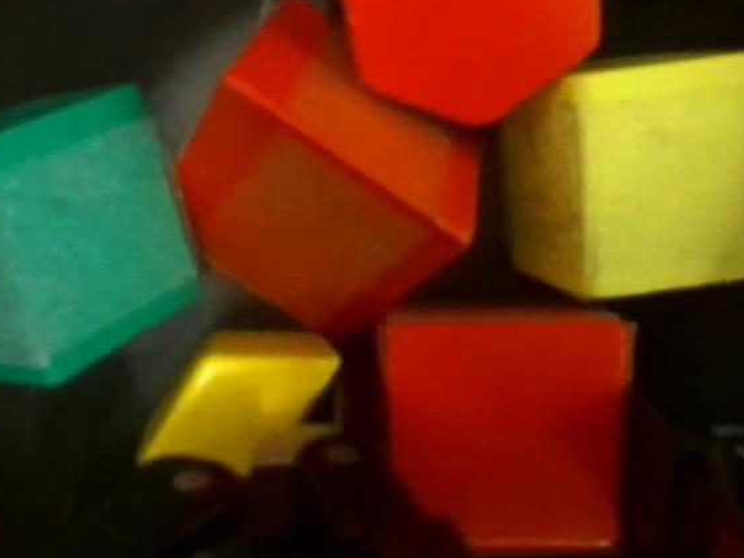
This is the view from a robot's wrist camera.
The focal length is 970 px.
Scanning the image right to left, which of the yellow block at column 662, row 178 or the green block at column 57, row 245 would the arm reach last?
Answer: the green block
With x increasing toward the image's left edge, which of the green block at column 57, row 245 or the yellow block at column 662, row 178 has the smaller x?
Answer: the yellow block
